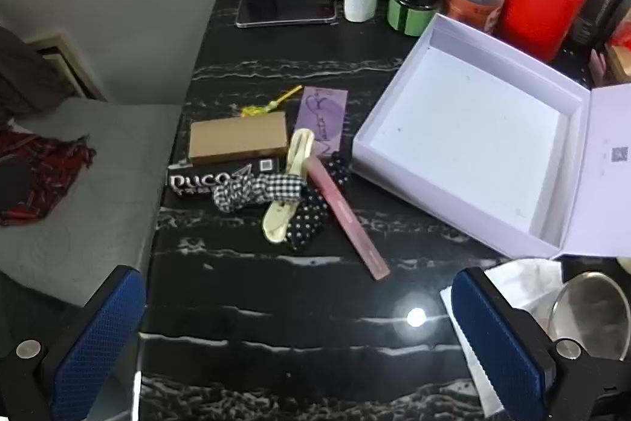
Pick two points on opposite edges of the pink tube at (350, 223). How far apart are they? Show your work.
Real size ~ 13.2 cm
Opposite edges: (308, 157), (384, 277)
Size in pixels = sqrt((384 - 308)**2 + (277 - 157)**2) = 142 px
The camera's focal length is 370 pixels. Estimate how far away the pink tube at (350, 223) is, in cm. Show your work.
Depth = focal length * real size / size in pixels = 370 * 13.2 / 142 = 34.4 cm
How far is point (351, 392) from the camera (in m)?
0.274
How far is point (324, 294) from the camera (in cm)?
32.1
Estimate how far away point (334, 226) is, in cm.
35.3
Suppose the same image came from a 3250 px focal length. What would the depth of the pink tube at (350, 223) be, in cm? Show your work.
Depth = focal length * real size / size in pixels = 3250 * 13.2 / 142 = 302.1 cm
